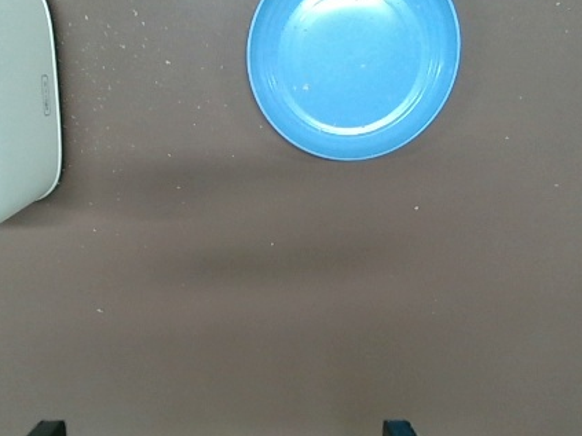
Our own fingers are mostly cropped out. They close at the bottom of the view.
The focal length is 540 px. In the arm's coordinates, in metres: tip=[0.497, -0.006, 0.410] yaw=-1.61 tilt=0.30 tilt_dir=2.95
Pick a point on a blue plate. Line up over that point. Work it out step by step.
Blue plate: at (355, 41)
Spot straight below the gripper: (268, 140)
Error right in the picture ≈ 0.084 m
Error up in the picture ≈ 0.096 m
Picture right, in the arm's axes = (cos(yaw), sin(yaw)) = (cos(-1.61), sin(-1.61)) = (-0.039, -0.999)
Picture up, in the arm's axes = (-sin(yaw), cos(yaw)) = (0.999, -0.039)
Move = error right × picture right + error up × picture up = 0.084 × (-0.039, -0.999) + 0.096 × (0.999, -0.039) = (0.093, -0.088) m
New position = tip + move = (0.497, -0.006) + (0.093, -0.088) = (0.590, -0.094) m
Length of the move = √(0.093² + (-0.088)²) = 0.128 m
Already lined up (within 0.02 m)? 0.128 ≥ 0.02, so no
